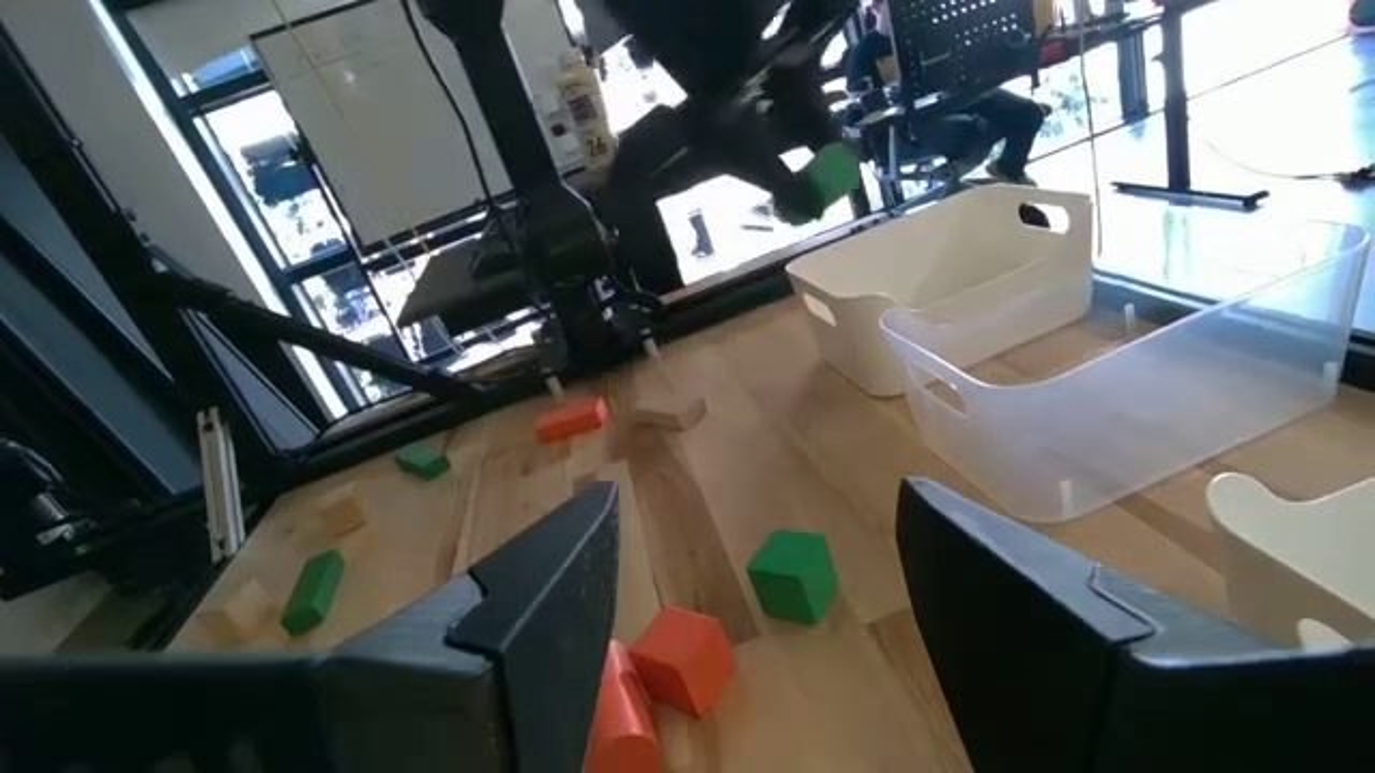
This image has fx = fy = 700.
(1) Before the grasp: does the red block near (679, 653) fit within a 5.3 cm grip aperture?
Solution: Yep
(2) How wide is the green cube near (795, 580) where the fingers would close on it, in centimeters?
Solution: 4.2
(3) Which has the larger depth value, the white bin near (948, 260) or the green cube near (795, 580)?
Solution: white bin
